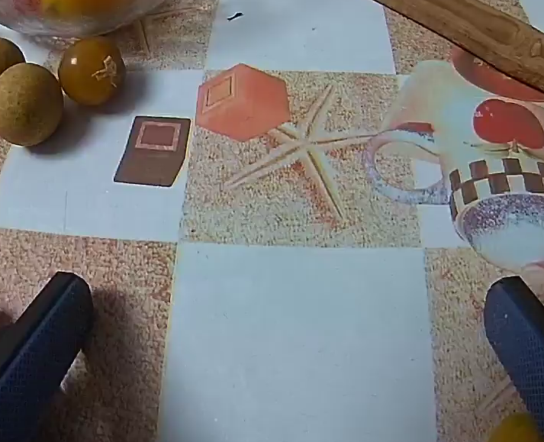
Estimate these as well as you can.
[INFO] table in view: Yes.
